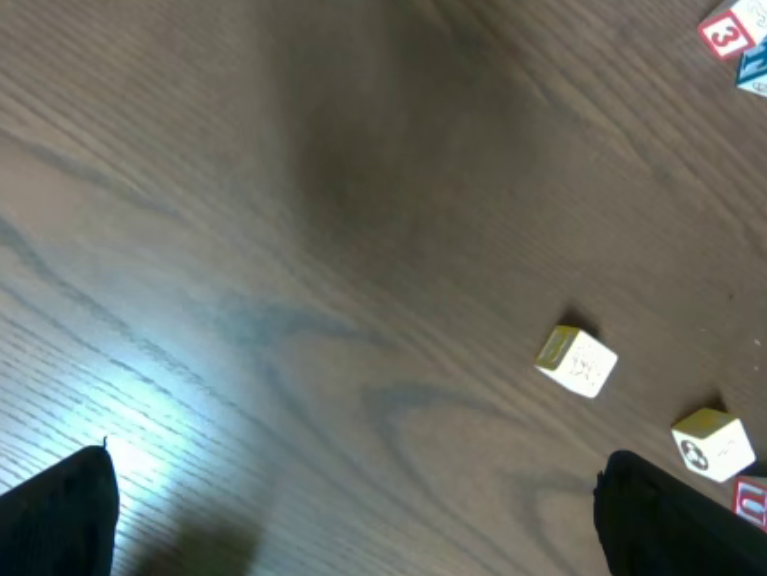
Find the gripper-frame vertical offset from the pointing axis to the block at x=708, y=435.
6.9 inches down.
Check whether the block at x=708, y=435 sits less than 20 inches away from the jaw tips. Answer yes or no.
Yes.
